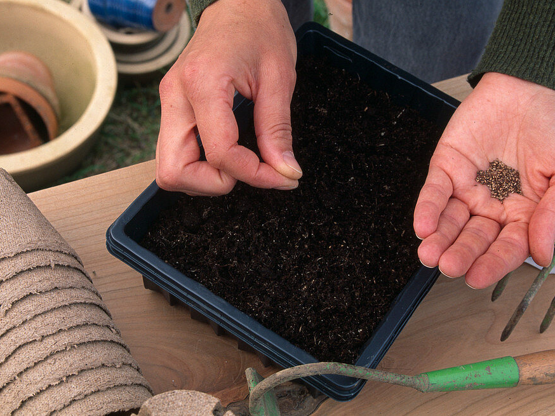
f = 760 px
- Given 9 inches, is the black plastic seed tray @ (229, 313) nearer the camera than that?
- no
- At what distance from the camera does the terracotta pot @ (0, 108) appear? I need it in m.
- ~0.995 metres
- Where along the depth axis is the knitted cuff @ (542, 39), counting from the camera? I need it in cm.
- ~62.6 centimetres
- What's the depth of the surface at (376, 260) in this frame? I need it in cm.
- ~59.2 centimetres
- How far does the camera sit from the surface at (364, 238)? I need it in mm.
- ~599 millimetres
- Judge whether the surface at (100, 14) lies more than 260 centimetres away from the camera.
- no
